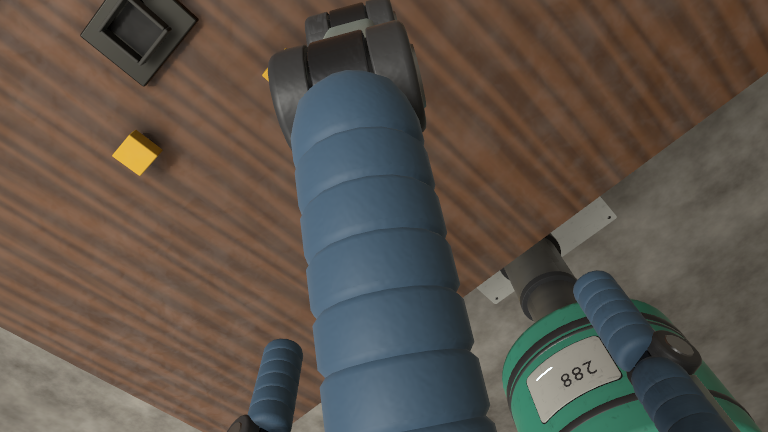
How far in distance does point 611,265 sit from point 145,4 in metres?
1.907

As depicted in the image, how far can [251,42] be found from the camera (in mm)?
692

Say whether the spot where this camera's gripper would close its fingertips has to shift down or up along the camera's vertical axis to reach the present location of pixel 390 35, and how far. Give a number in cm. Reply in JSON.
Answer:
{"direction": "up", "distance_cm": 3.2}

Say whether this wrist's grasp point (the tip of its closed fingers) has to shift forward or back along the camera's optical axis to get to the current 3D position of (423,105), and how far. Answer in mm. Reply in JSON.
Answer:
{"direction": "back", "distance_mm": 115}

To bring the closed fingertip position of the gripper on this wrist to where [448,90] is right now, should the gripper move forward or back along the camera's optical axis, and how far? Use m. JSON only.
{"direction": "forward", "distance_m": 0.567}

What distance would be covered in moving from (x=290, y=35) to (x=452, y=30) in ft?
0.760

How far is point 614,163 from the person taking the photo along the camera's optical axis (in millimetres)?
819

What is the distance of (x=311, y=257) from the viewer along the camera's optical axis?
51mm

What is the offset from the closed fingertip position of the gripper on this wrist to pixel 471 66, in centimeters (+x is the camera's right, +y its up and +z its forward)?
(11.9, 23.3, 55.0)

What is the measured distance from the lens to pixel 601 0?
690mm

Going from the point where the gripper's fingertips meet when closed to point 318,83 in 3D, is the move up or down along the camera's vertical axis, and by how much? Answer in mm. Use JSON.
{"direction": "up", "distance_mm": 26}

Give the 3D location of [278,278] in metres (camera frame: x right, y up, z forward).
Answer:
(-0.195, -0.116, 0.899)

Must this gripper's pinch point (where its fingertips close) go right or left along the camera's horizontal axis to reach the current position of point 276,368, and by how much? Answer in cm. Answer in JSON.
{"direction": "left", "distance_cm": 5.1}

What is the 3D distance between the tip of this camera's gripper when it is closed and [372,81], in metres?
0.124

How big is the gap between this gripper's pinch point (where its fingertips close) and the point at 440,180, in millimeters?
651

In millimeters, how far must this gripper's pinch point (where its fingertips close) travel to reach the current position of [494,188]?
681

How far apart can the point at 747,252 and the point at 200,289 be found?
2.145 m

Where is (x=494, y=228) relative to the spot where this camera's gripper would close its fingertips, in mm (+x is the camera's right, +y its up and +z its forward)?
(187, -12, 695)

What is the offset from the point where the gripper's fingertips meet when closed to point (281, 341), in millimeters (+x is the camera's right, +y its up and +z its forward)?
(-52, -39, 16)

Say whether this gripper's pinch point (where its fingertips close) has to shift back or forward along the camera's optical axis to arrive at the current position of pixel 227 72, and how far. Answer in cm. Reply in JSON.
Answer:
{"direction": "forward", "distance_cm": 53.6}
